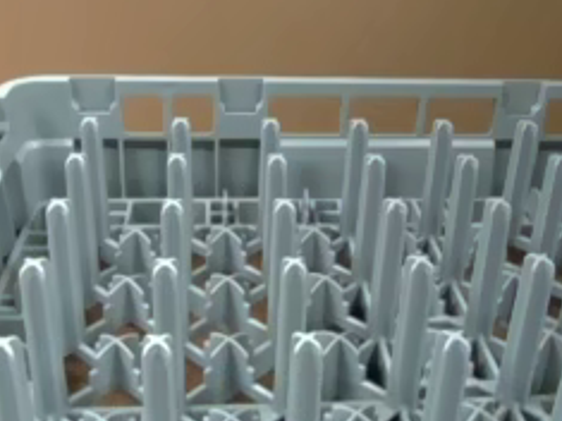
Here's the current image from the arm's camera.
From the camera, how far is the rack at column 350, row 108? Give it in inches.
About 21.2in from the camera.
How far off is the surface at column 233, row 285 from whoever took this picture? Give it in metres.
About 0.411m.
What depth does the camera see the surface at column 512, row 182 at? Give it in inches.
Approximately 19.9in.
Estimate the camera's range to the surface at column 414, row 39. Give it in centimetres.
Maybe 59.1cm.
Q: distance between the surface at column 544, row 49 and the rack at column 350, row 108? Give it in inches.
Roughly 7.0in in a straight line.
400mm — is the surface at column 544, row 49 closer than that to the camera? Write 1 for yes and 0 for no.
0
